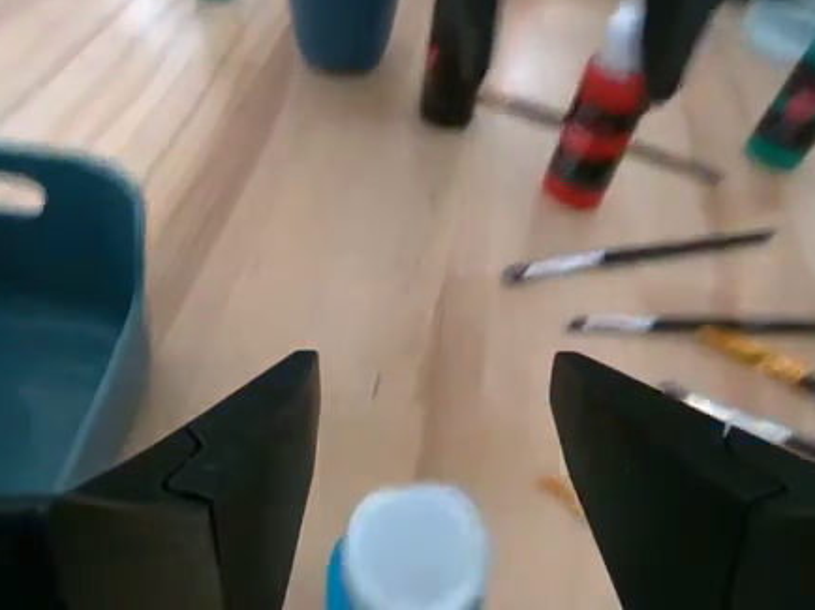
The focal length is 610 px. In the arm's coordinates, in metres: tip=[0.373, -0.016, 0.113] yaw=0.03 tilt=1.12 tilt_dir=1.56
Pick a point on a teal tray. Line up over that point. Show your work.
Teal tray: pixel (44, 271)
Going straight down, the gripper lands at: (383, 595)
Gap right in the image ≈ -0.137 m
Gap up in the image ≈ 0.103 m
Image right, in the arm's axes = (cos(yaw), sin(yaw)) = (cos(0.03), sin(0.03)) = (1.000, 0.030)
Image up, in the arm's axes = (-sin(yaw), cos(yaw)) = (-0.030, 1.000)
Move = gap right × image right + gap up × image up = -0.137 × (1.000, 0.030) + 0.103 × (-0.030, 1.000) = (-0.140, 0.099) m
Target = tip + move = (0.373, -0.016) + (-0.140, 0.099) = (0.233, 0.083) m
Distance to move = √((-0.140)² + 0.099²) = 0.171 m
Lined up before moving (within 0.02 m)? 0.171 ≥ 0.02, so no
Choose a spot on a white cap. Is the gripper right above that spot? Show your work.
White cap: pixel (414, 547)
Going straight down, the gripper lands at: (383, 595)
Gap right in the image ≈ -0.003 m
Gap up in the image ≈ -0.021 m (measured parallel to the ground, though from here the point appears above the landing spot)
Image right, in the arm's axes = (cos(yaw), sin(yaw)) = (cos(0.03), sin(0.03)) = (1.000, 0.030)
Image up, in the arm's axes = (-sin(yaw), cos(yaw)) = (-0.030, 1.000)
Move = gap right × image right + gap up × image up = -0.003 × (1.000, 0.030) + (-0.021) × (-0.030, 1.000) = (-0.002, -0.021) m
Target = tip + move = (0.373, -0.016) + (-0.002, -0.021) = (0.371, -0.037) m
Distance to move = √((-0.002)² + (-0.021)²) = 0.021 m
Lined up (within 0.02 m)? 0.021 ≥ 0.02, so no
